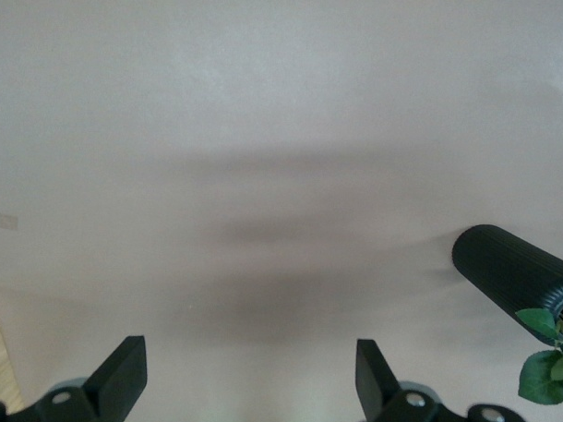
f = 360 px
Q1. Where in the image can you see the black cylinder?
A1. (509, 271)

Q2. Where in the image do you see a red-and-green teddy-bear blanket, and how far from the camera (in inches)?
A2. can't see any red-and-green teddy-bear blanket

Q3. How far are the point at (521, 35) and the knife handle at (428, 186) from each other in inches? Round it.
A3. no knife handle in this image

